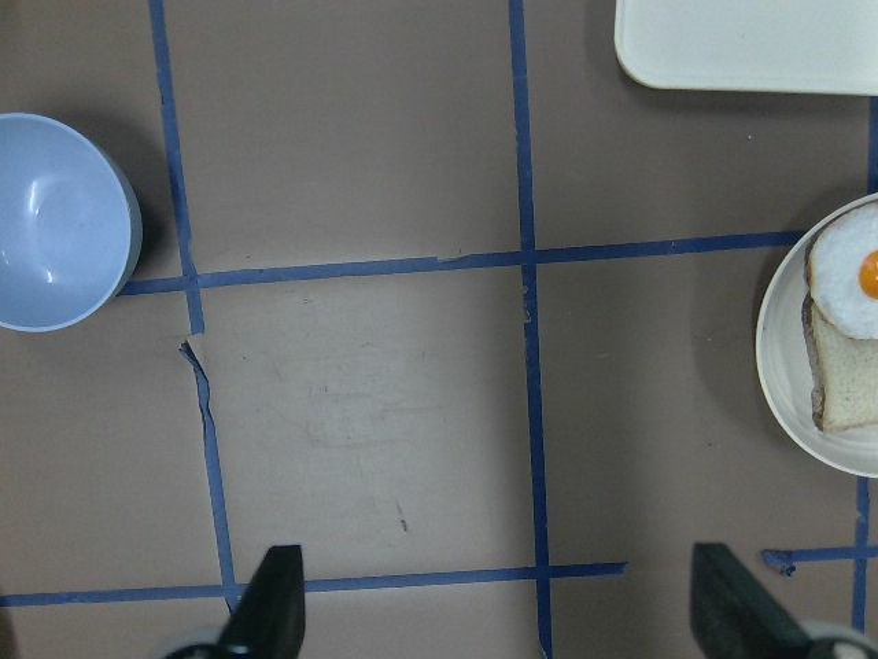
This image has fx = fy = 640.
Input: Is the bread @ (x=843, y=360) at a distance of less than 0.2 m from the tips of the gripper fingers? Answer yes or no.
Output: No
